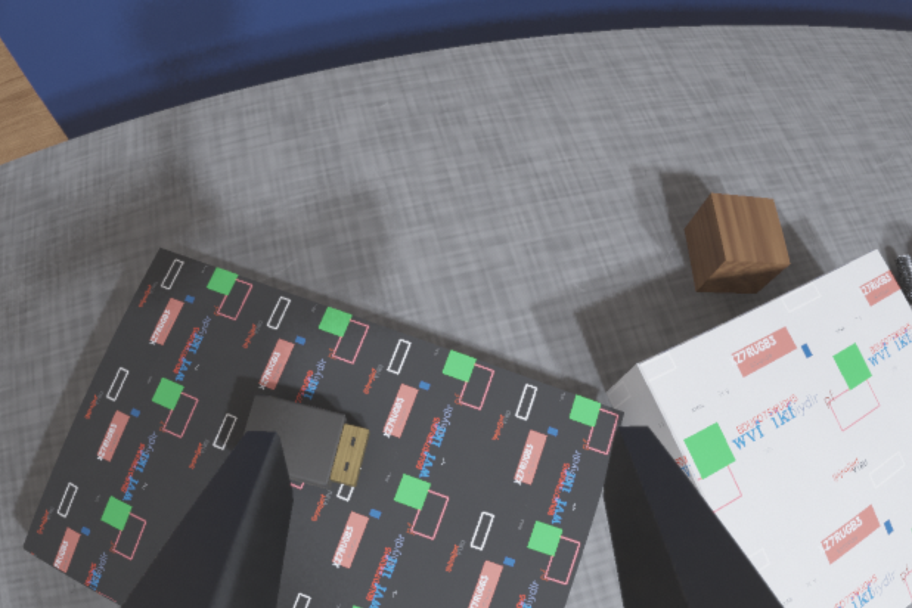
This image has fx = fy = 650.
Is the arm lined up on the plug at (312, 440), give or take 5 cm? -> no
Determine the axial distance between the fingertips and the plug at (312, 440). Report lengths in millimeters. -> Approximately 87 mm.
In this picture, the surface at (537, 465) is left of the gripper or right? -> right
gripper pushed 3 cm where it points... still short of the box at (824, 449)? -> yes
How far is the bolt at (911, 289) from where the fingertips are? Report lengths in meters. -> That's about 0.311 m.
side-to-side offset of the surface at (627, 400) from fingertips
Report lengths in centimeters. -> About 7.4 cm right.
